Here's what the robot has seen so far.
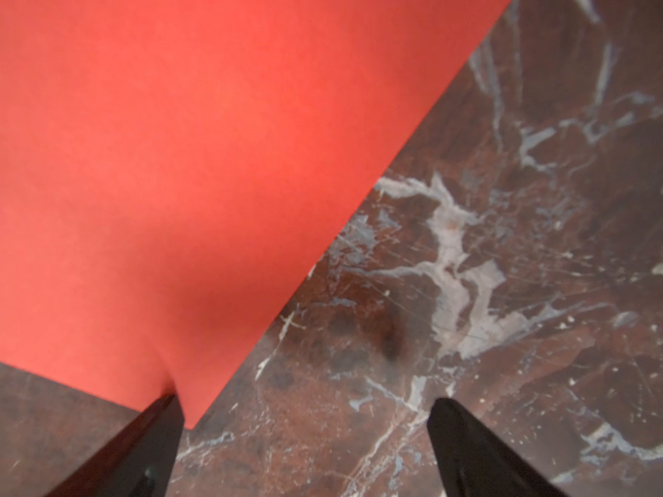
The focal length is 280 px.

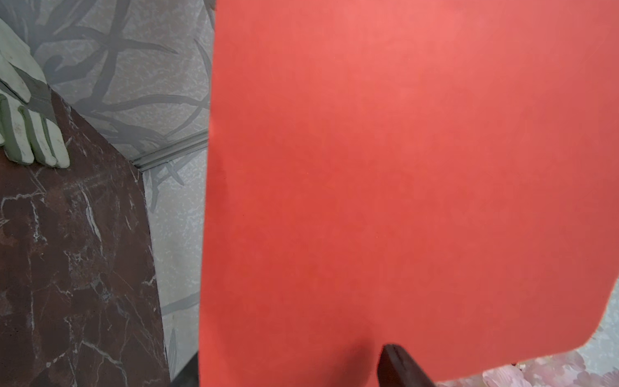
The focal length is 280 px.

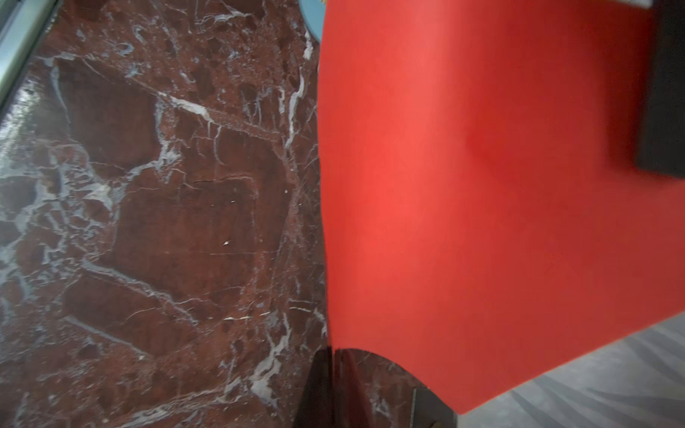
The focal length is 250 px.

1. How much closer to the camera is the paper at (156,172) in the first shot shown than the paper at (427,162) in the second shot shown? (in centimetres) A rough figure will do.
3
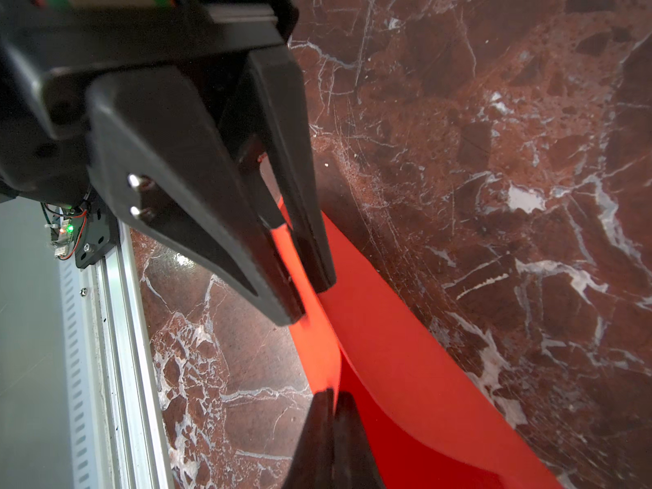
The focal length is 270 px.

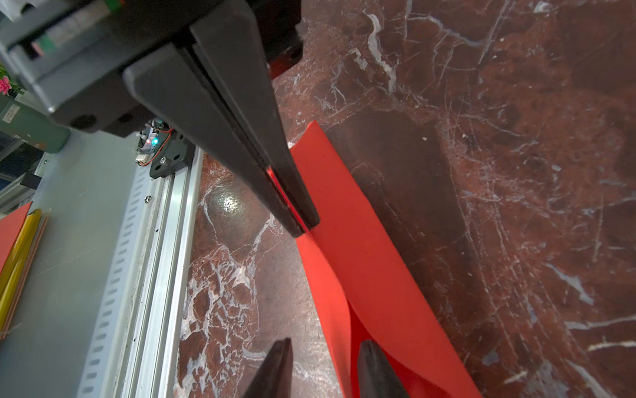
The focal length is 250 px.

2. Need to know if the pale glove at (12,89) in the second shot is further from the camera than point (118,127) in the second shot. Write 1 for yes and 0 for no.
0
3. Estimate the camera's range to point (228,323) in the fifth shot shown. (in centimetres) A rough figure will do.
20
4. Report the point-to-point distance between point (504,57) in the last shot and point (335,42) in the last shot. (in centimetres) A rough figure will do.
17
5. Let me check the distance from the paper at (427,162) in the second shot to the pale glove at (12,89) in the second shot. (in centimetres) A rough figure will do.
56
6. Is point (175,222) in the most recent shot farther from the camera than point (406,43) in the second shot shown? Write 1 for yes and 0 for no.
1
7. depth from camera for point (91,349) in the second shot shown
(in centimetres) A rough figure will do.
37
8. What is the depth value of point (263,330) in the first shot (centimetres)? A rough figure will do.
9
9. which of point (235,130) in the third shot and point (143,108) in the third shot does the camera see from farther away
point (235,130) in the third shot
